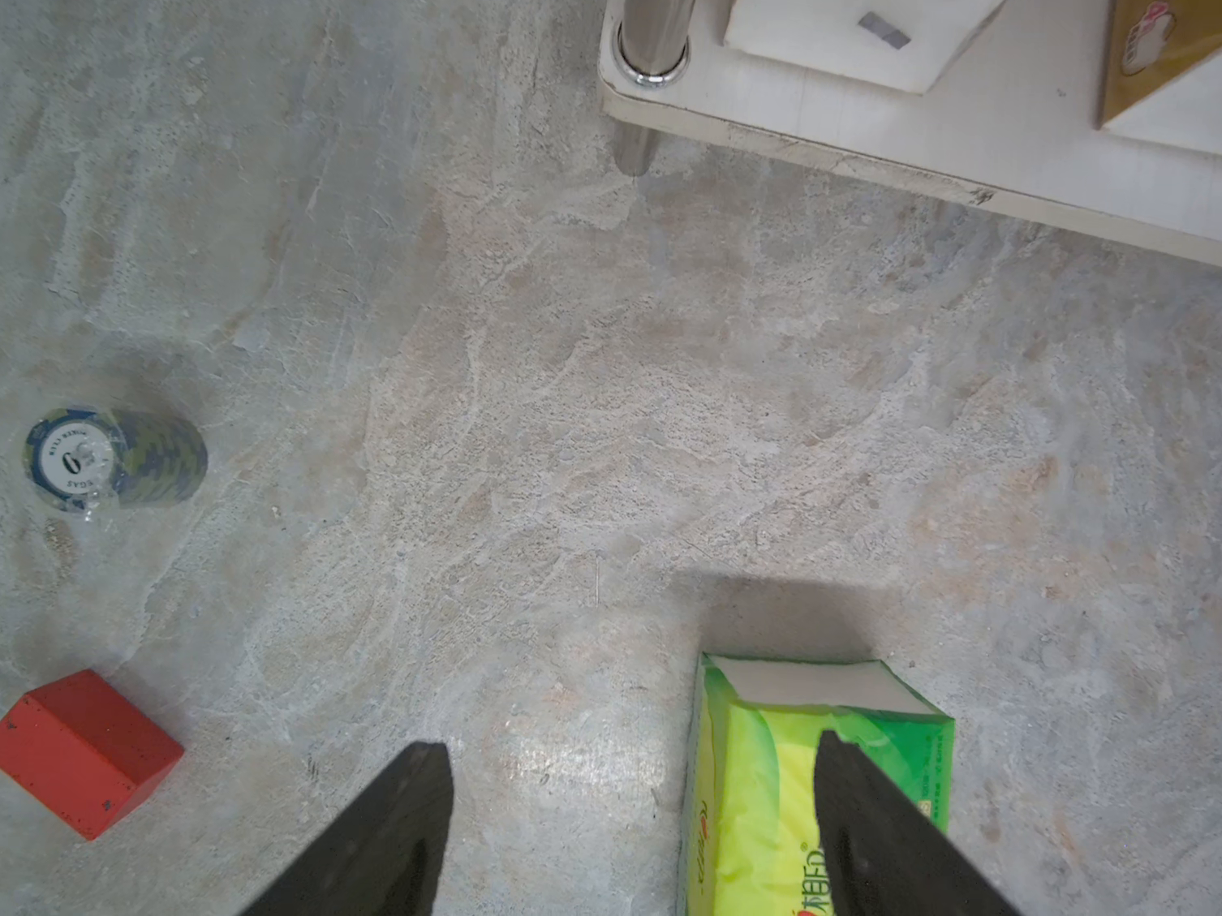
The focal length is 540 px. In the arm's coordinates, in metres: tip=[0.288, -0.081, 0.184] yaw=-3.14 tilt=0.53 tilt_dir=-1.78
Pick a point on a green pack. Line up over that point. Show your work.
Green pack: pixel (768, 704)
Going straight down, the gripper lands at: (595, 579)
Error right in the image ≈ 0.066 m
Error up in the image ≈ -0.039 m
Image right, in the arm's axes = (cos(yaw), sin(yaw)) = (cos(-3.14), sin(-3.14)) = (-1.000, -0.002)
Image up, in the arm's axes = (-sin(yaw), cos(yaw)) = (0.002, -1.000)
Move = error right × image right + error up × image up = 0.066 × (-1.000, -0.002) + (-0.039) × (0.002, -1.000) = (-0.066, 0.039) m
Goal = tip + move = (0.288, -0.081) + (-0.066, 0.039) = (0.222, -0.042) m
Length of the move = √((-0.066)² + 0.039²) = 0.077 m
Lined up to begin with (within 0.02 m)? 0.077 ≥ 0.02, so no
